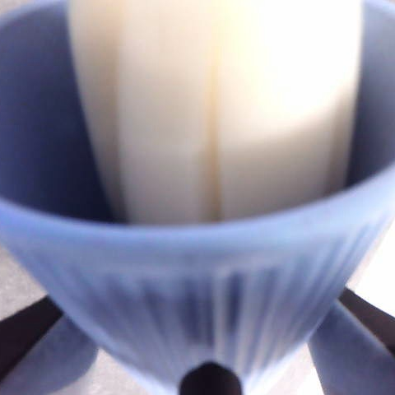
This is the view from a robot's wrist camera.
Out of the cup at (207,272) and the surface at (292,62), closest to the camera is the cup at (207,272).
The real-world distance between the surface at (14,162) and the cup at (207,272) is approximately 5.4 cm.
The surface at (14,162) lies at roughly 8.2 cm from the camera.
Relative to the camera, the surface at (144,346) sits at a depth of 7.1 cm.
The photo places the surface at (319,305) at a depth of 7.4 cm.
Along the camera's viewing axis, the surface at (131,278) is 5.4 cm out.
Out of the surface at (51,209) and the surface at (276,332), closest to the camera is the surface at (276,332).
